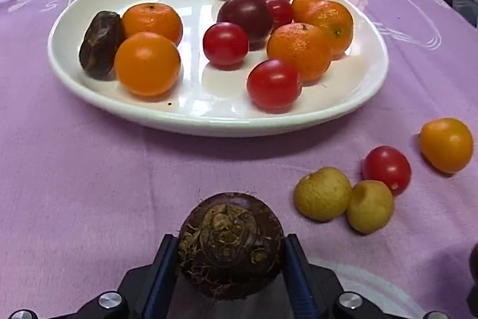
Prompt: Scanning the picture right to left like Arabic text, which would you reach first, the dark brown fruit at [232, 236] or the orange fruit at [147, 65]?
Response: the dark brown fruit

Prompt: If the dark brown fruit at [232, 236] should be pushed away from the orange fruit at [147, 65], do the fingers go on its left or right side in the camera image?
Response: left

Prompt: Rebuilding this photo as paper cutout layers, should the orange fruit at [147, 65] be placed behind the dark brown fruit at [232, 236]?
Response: yes

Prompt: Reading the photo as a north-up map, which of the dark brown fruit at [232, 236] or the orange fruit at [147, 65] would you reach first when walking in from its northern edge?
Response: the orange fruit

